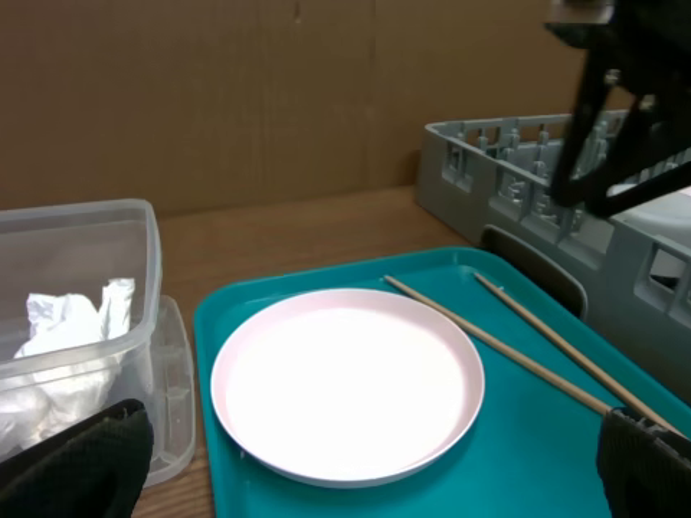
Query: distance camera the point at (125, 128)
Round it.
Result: Roughly 53 cm.
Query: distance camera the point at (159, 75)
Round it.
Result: Roughly 52 cm.
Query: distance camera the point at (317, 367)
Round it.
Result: Roughly 35 cm.
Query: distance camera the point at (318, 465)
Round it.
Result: Roughly 28 cm.
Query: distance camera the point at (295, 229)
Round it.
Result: Roughly 57 cm.
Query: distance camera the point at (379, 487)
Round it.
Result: Roughly 27 cm.
